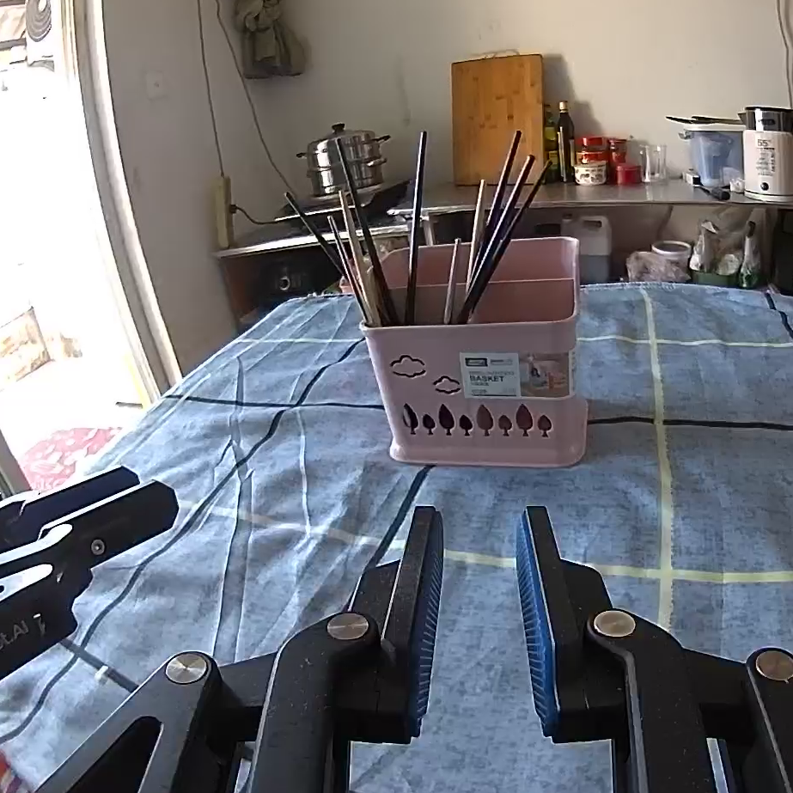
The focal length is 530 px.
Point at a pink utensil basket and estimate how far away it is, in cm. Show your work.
Pixel: (488, 389)
Endpoints: (372, 362), (573, 351)
Apparent span = sqrt((573 - 372)**2 + (362 - 351)**2) = 201 px
Physical span ~ 13.8 cm
Depth = focal length * physical span / apparent span = 530 * 13.8 / 201 = 36.4 cm
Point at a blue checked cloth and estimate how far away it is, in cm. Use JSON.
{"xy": [780, 485], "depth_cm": 30.4}
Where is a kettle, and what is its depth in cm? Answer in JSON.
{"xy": [776, 149], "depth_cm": 102.2}
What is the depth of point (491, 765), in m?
0.187
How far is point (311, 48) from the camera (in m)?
1.585
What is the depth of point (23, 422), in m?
2.243
